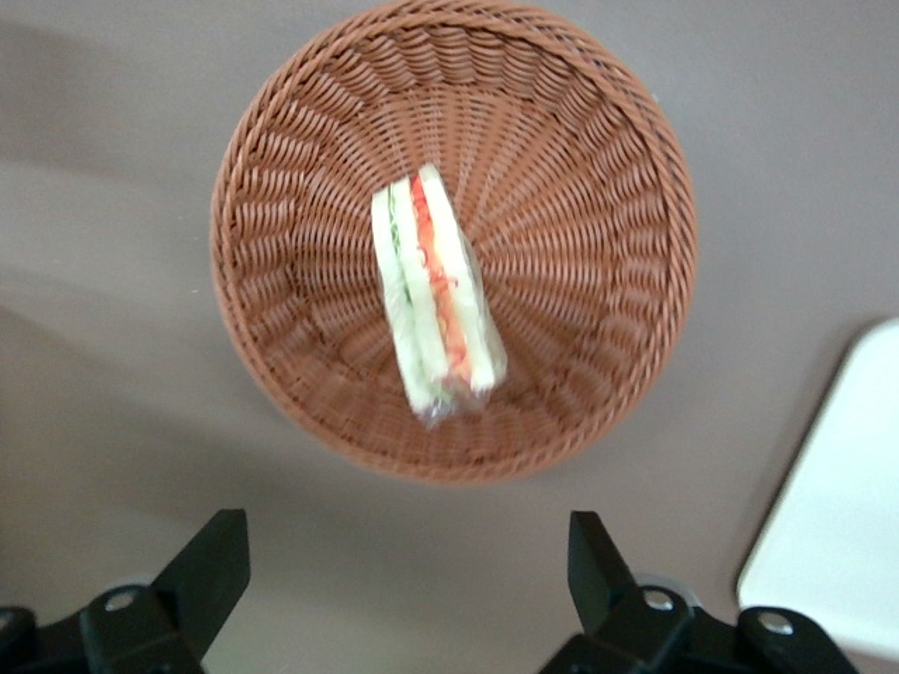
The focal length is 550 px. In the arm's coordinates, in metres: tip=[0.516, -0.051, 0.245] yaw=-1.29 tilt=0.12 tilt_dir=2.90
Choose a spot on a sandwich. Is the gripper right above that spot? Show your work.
Sandwich: at (437, 301)
Where the gripper would land: (441, 385)
Offset right in the image ≈ -0.003 m
Offset up in the image ≈ 0.038 m
Image right, in the arm's axes = (cos(yaw), sin(yaw)) = (cos(-1.29), sin(-1.29)) = (0.277, -0.961)
Image up, in the arm's axes = (-sin(yaw), cos(yaw)) = (0.961, 0.277)
Move = offset right * image right + offset up * image up = -0.003 * (0.277, -0.961) + 0.038 * (0.961, 0.277) = (0.036, 0.013) m
New position = tip + move = (0.516, -0.051) + (0.036, 0.013) = (0.552, -0.038) m
Distance to move = sqrt(0.036^2 + 0.013^2) = 0.038 m
Lined up (within 0.02 m)? 0.038 >= 0.02, so no
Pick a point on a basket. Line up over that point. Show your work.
Basket: at (592, 212)
Where the gripper would land: (441, 385)
Offset right in the image ≈ 0.092 m
Offset up in the image ≈ 0.080 m
Image right, in the arm's axes = (cos(yaw), sin(yaw)) = (cos(-1.29), sin(-1.29)) = (0.277, -0.961)
Image up, in the arm's axes = (-sin(yaw), cos(yaw)) = (0.961, 0.277)
Move = offset right * image right + offset up * image up = 0.092 * (0.277, -0.961) + 0.080 * (0.961, 0.277) = (0.102, -0.066) m
New position = tip + move = (0.516, -0.051) + (0.102, -0.066) = (0.618, -0.117) m
Distance to move = sqrt(0.102^2 + (-0.066)^2) = 0.121 m
Lined up before moving (within 0.02 m)? 0.121 >= 0.02, so no
